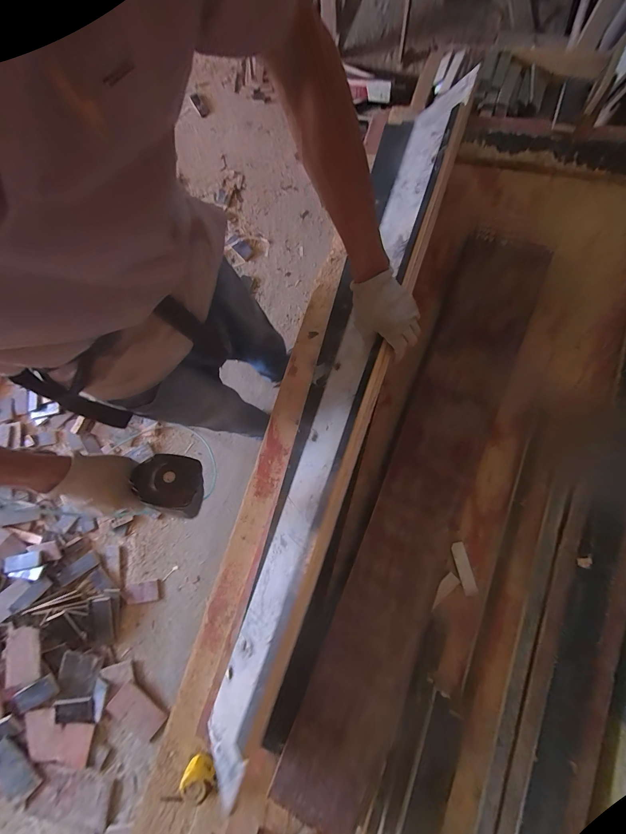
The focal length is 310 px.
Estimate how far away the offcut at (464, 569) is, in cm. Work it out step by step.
Endpoints: (455, 542), (472, 596)
Actual size ≈ 11.4 cm
Apparent size = √((472 - 455)² + (596 - 542)²) = 57 px
Distance from the camera = focal length × actual size / apparent size = 310 × 11.4 / 57 = 62.0 cm
